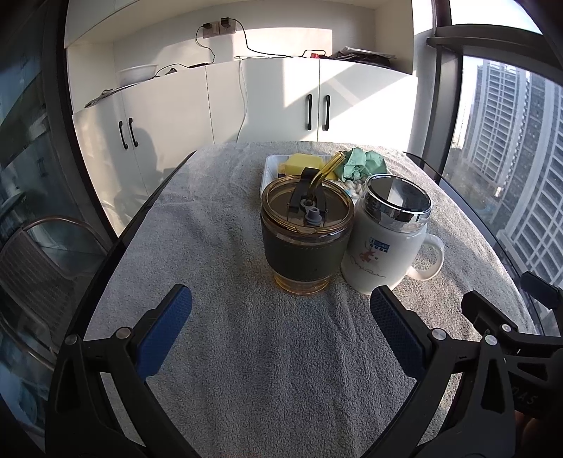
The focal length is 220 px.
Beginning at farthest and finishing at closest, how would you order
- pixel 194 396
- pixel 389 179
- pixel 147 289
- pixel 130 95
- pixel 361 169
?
1. pixel 130 95
2. pixel 361 169
3. pixel 147 289
4. pixel 389 179
5. pixel 194 396

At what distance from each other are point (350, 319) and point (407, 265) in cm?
8.5

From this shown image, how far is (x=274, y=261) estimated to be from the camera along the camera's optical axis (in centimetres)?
21.0

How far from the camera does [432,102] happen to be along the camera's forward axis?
0.571 m

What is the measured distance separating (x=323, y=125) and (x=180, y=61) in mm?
861

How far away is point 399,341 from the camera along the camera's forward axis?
0.070 meters

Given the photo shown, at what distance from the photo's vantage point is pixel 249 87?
0.623 metres

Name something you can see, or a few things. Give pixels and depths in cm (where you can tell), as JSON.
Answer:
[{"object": "white lidded mug", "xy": [391, 240], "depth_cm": 18.1}, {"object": "amber glass cup", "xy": [304, 233]}, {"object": "chair", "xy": [42, 257]}, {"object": "cloth", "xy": [359, 163], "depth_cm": 35.4}, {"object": "tray", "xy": [268, 169], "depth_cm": 43.5}]

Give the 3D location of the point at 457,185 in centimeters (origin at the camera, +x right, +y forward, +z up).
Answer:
(80.4, 72.7, 17.9)

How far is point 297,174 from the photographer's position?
0.392 m

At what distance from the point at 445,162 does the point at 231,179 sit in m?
0.839

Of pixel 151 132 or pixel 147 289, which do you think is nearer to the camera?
pixel 147 289

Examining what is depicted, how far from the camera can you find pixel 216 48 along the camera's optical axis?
79.8cm

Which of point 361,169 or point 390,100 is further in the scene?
point 390,100

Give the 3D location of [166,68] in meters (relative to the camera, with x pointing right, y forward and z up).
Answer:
(-0.613, 0.832, 0.847)

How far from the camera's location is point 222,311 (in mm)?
224

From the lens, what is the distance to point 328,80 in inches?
23.69

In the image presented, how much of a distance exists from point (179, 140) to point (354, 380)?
87.5 cm
